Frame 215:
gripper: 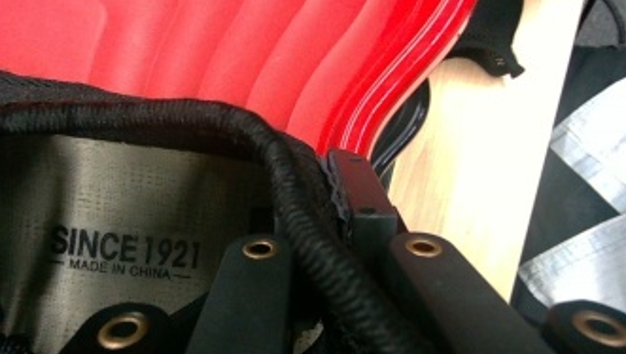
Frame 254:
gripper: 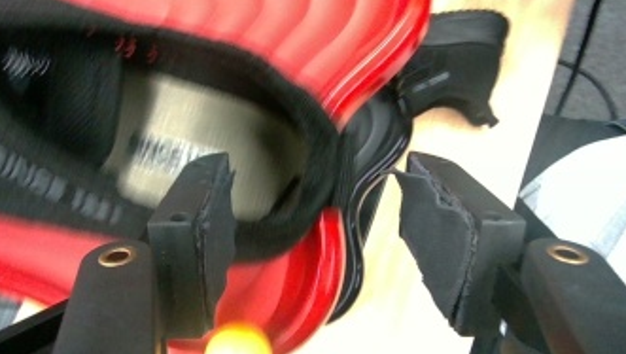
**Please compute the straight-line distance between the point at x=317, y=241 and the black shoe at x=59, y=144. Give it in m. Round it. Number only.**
0.13

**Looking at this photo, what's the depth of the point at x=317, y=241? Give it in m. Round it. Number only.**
0.21

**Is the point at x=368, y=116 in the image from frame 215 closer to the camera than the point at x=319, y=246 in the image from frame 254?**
yes

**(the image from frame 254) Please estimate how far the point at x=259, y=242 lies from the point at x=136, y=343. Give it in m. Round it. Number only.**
0.14

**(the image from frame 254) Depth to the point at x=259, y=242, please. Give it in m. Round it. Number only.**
0.19

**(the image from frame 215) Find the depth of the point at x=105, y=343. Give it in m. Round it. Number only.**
0.06

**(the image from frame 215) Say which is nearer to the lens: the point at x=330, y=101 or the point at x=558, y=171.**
point at x=330, y=101

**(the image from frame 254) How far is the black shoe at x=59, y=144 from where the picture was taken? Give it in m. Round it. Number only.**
0.18

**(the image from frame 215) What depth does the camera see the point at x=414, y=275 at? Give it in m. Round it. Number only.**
0.07

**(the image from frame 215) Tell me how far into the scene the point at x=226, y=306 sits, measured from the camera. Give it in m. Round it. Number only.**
0.06

